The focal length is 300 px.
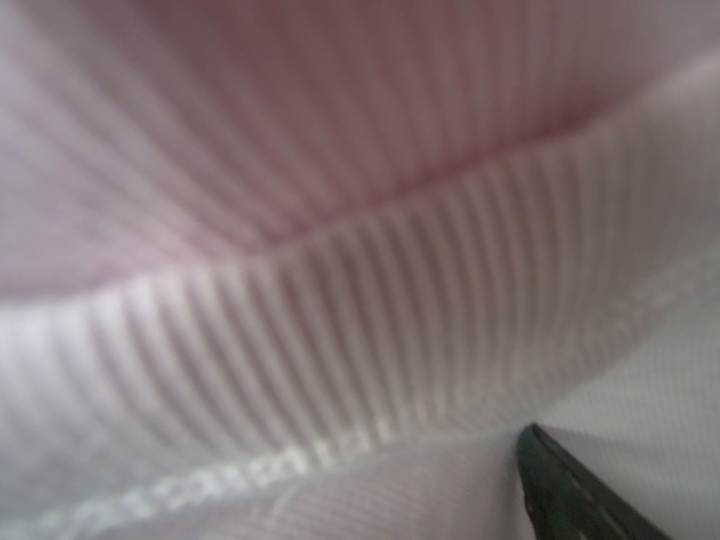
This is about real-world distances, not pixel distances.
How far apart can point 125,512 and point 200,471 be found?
3.2 centimetres

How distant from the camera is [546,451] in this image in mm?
81

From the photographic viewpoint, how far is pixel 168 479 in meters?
0.07

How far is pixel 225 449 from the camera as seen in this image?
103 mm

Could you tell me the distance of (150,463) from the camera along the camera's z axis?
0.10 meters

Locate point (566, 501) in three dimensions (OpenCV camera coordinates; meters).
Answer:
(0.048, 0.050, 0.069)

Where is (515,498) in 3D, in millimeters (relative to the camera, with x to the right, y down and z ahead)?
(67, 91, 129)

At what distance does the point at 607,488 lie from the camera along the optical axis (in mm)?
65

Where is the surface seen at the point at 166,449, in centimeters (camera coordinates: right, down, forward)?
(-6.0, 5.2, 9.6)

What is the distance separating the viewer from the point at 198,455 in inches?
3.83

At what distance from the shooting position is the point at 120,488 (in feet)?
0.32

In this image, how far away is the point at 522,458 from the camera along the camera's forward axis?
0.09 metres

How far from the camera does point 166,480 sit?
0.07 meters
